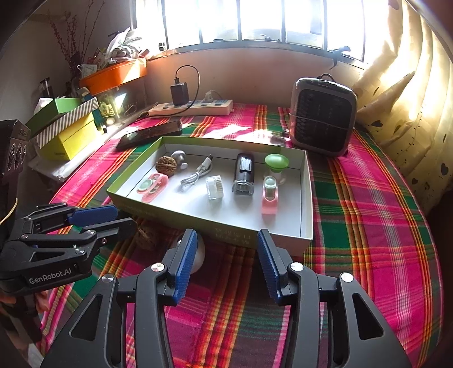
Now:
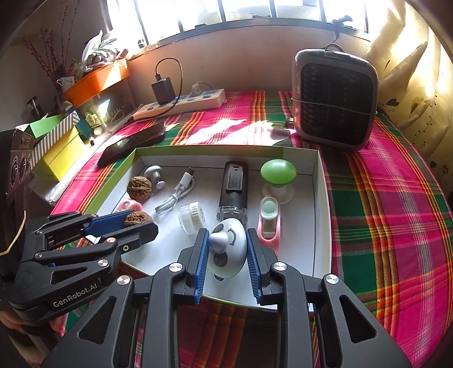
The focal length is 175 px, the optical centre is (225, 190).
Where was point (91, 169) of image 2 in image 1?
[108, 151]
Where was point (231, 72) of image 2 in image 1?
[239, 85]
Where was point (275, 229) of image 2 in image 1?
[274, 196]
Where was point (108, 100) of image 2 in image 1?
[124, 94]
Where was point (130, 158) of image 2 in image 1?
[157, 143]
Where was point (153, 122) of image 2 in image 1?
[168, 120]
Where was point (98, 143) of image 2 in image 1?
[112, 131]
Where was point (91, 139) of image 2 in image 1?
[104, 127]
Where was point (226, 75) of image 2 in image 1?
[234, 88]
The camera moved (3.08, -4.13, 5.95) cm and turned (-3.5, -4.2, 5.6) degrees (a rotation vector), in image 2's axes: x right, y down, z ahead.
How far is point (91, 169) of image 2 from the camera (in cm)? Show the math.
Same point in image 1: (108, 151)
Lens distortion: too large to triangulate
Estimated depth ≈ 30.3 cm
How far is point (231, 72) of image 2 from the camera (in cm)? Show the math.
Same point in image 1: (239, 85)
Lens distortion: too large to triangulate
Estimated depth ≈ 42.4 cm
